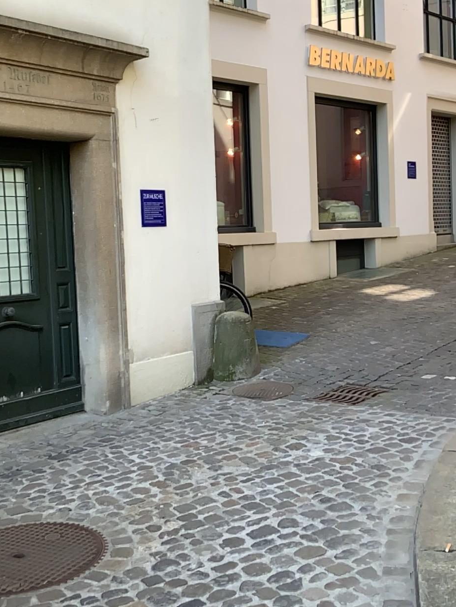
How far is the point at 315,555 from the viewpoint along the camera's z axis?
3.08m

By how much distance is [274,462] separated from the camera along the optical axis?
13.8 ft

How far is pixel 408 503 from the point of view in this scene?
3.50m

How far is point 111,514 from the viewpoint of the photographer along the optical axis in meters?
3.65

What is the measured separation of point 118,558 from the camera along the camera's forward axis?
10.4 ft

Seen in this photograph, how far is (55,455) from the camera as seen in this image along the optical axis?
4.60 meters

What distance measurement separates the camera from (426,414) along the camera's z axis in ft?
15.9

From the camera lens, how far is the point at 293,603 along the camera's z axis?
2728 millimetres

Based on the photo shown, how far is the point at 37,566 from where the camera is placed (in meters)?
3.10
